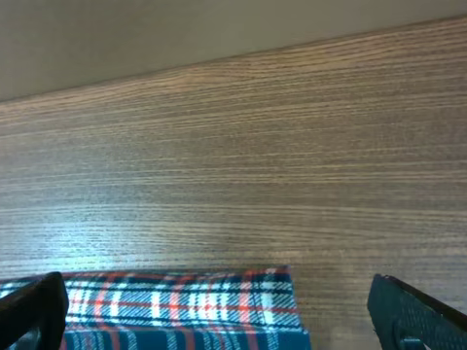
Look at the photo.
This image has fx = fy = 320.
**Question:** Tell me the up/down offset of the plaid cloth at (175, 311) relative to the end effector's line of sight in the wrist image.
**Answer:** down 6.7 centimetres

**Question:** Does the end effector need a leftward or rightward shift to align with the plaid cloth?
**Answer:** left

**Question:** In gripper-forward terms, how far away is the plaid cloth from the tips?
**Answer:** 5.1 centimetres

